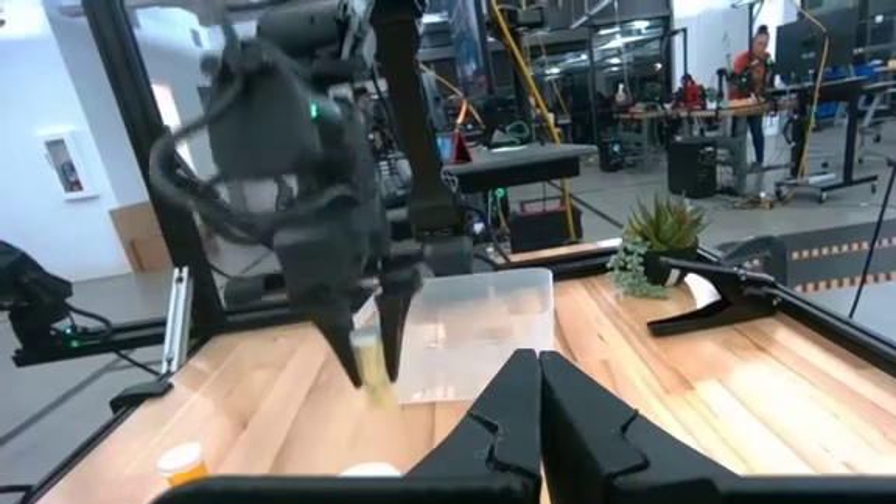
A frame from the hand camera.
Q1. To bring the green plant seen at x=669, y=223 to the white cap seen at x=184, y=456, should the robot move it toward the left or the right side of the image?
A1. left

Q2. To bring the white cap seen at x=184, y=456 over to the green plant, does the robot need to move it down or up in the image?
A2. up

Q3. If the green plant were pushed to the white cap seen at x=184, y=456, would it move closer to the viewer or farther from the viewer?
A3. closer

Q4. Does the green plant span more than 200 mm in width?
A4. No.

